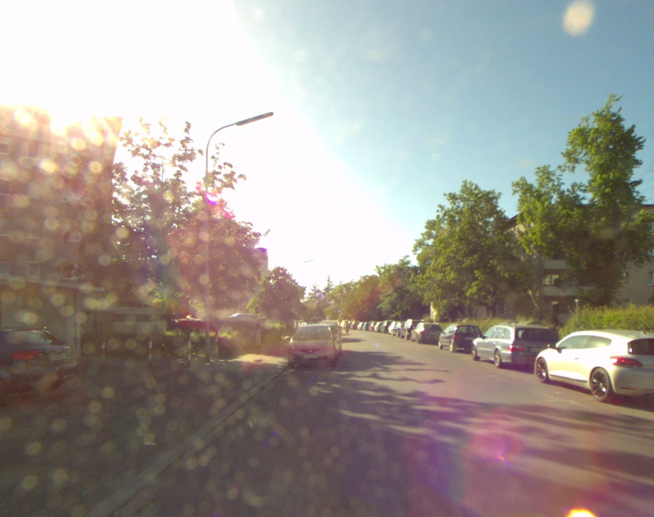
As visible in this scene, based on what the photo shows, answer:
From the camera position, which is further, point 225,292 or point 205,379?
point 225,292

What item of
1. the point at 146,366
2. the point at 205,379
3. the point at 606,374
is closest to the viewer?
the point at 606,374

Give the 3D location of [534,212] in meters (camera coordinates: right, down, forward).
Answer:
(16.94, -3.57, 34.10)

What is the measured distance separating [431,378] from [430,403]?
3.55 m

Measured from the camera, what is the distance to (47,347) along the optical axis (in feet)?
27.5

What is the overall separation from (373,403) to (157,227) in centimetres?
1543

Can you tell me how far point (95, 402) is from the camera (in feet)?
27.6

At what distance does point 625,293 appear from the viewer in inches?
1609

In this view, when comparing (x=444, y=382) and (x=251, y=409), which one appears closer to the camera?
(x=251, y=409)

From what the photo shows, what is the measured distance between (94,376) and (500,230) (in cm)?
4008

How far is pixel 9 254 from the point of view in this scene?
29.3 m

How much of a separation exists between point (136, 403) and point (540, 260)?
4251 cm

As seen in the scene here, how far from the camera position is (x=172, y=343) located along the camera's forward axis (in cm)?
1728

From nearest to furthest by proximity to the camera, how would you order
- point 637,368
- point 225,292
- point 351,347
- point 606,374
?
1. point 637,368
2. point 606,374
3. point 351,347
4. point 225,292

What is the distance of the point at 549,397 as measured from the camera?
848cm

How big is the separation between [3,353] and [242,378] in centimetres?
584

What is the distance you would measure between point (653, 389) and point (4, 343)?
11.2 m

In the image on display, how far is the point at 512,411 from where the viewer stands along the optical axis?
7.10 meters

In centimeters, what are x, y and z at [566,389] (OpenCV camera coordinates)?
(587, 318, 957)

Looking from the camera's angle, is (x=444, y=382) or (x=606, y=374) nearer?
(x=606, y=374)

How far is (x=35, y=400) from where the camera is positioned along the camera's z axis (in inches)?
339

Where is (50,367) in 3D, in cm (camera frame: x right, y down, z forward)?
(-514, 207, 801)

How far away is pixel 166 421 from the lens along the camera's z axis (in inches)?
272
